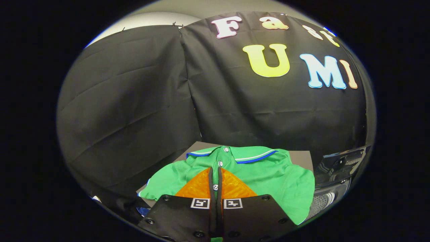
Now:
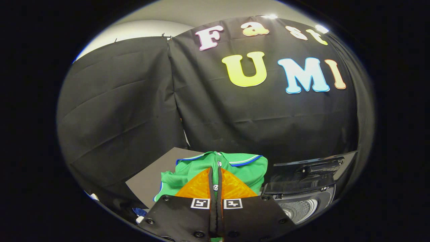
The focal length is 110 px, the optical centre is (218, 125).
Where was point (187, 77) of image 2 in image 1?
[203, 63]
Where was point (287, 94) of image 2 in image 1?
[309, 88]
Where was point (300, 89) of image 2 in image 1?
[321, 84]
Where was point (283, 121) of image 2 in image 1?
[305, 115]
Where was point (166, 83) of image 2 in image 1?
[179, 70]
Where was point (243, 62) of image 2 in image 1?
[266, 52]
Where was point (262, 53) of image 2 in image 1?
[284, 46]
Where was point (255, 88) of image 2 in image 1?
[278, 79]
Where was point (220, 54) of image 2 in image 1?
[241, 43]
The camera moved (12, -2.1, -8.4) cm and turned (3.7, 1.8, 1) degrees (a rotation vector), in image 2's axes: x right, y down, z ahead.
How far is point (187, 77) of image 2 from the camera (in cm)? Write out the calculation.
In image 1: (203, 63)
Lens distortion: too large to triangulate
Depth ≈ 84.2 cm
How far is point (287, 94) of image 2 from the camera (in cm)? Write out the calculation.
In image 1: (309, 88)
Lens distortion: too large to triangulate
Depth ≈ 64.9 cm
